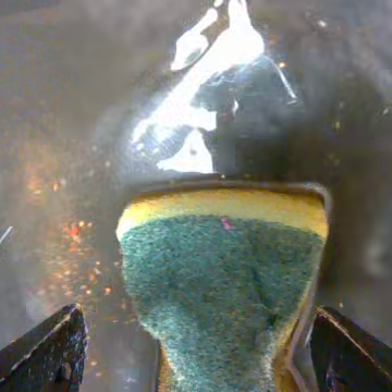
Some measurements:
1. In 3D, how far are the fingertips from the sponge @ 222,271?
18 millimetres
